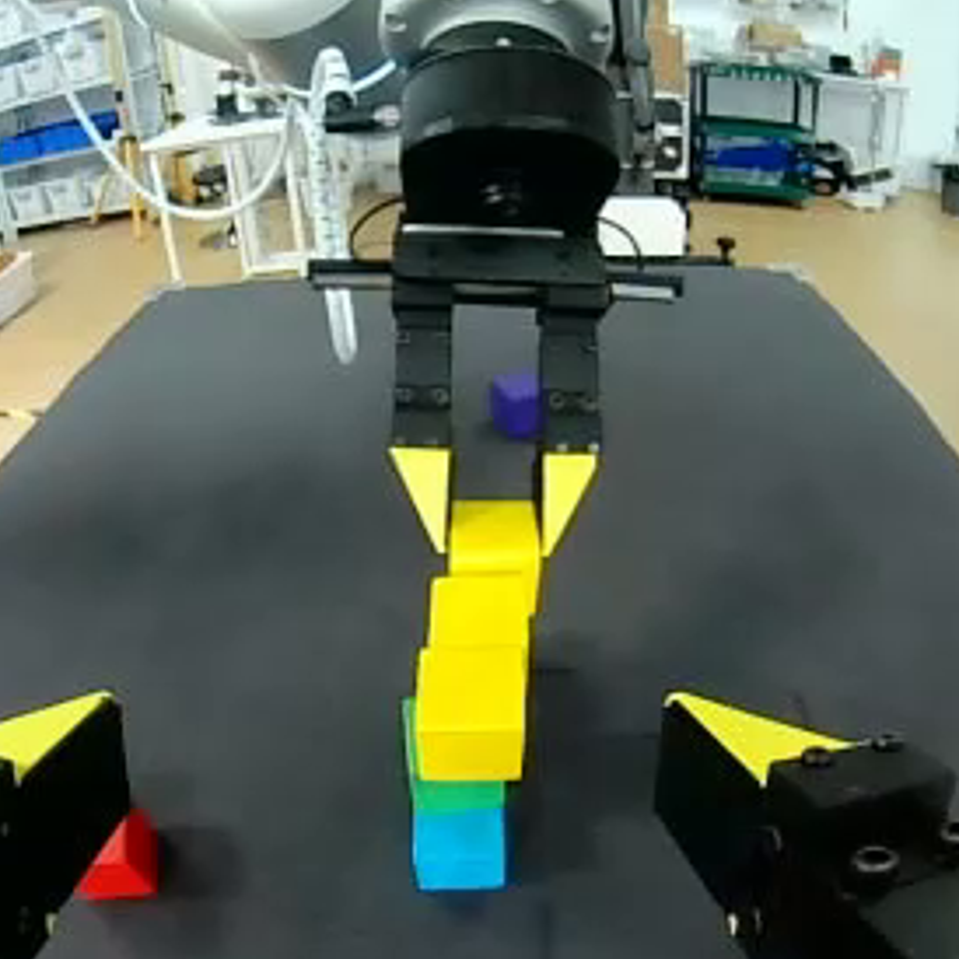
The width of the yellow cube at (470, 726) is 29 mm.
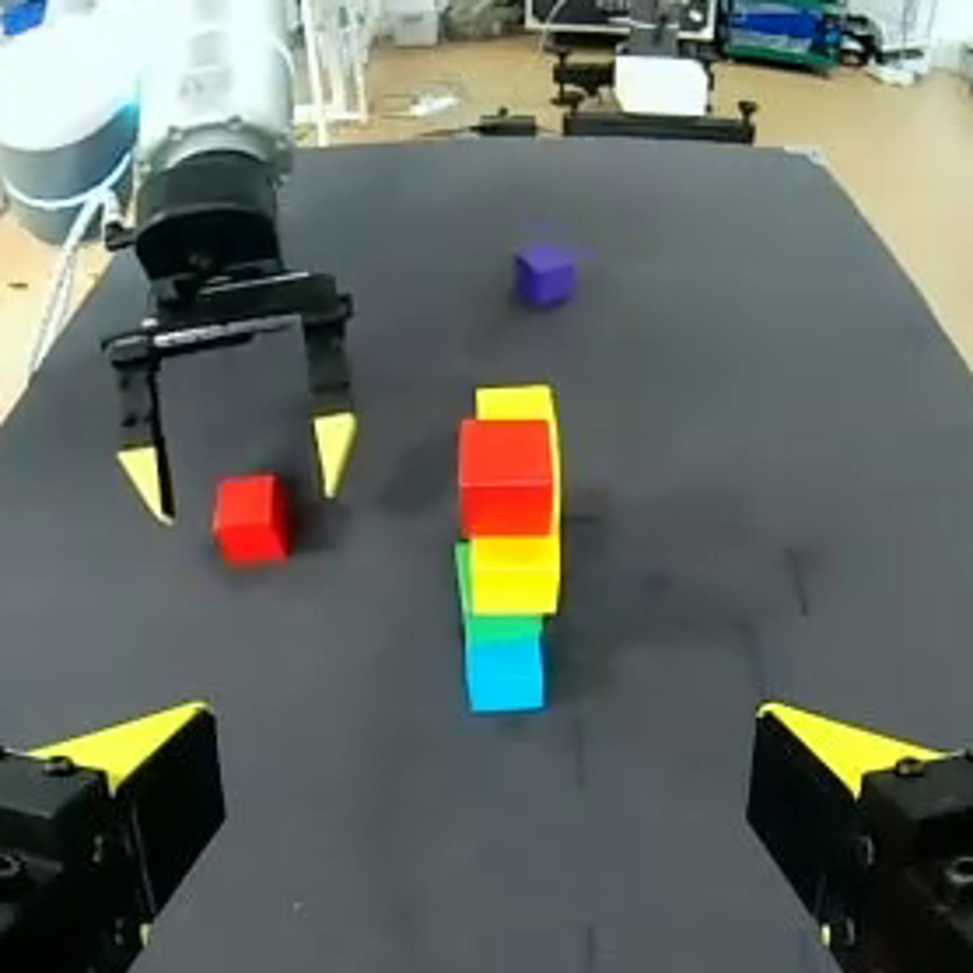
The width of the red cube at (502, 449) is 30 mm.
